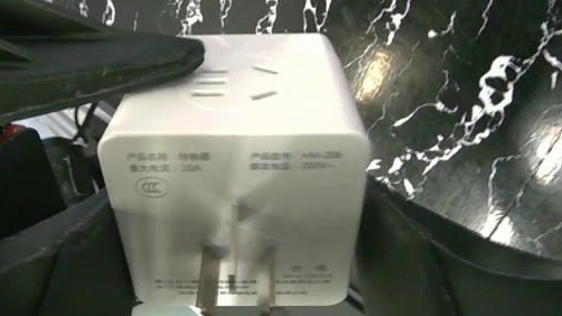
open gripper how much for the white plug adapter, in millimetres?
Answer:
57 mm
What distance separates the white plug adapter from the camera, in millimetres?
Answer:
94 mm
